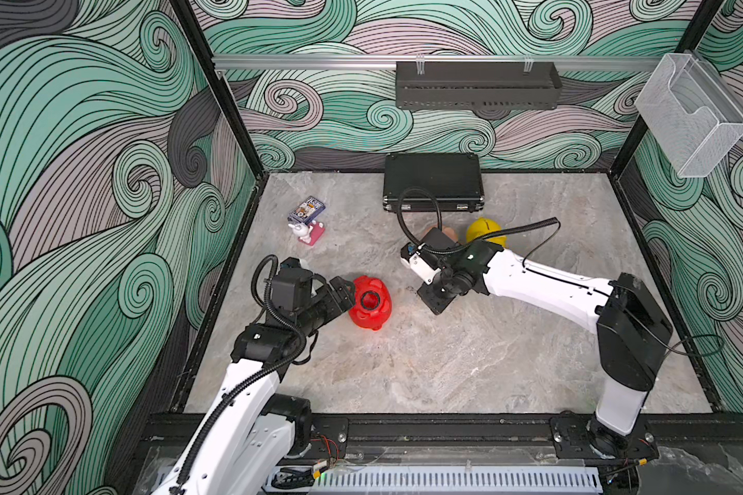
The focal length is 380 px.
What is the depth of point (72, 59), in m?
0.602
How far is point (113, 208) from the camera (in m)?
0.690
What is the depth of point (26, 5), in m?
0.547
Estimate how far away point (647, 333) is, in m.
0.490
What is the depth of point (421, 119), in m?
1.124
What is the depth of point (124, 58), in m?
0.718
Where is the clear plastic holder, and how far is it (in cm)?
(688, 116), 80.6 cm
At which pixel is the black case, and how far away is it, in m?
(430, 182), 1.145 m
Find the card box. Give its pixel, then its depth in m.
(311, 207), 1.122 m
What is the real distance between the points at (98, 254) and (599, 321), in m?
0.810
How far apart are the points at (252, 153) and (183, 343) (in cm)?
57.8
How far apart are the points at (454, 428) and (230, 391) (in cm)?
47.6
